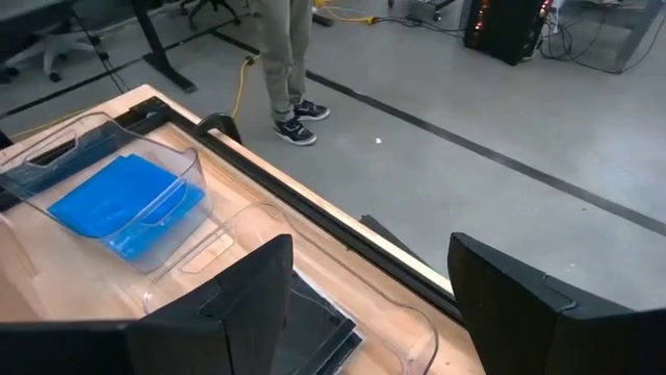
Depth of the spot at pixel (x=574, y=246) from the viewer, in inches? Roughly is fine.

Somewhere near 57 inches.

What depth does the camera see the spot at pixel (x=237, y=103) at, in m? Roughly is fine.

The spot at pixel (x=237, y=103) sits about 2.24 metres away.

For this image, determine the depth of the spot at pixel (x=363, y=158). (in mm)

Estimated at 1857 millimetres.

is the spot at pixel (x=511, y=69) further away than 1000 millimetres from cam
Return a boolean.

True

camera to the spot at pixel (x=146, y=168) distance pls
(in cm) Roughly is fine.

About 54 centimetres from the camera.

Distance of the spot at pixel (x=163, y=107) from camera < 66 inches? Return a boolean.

True

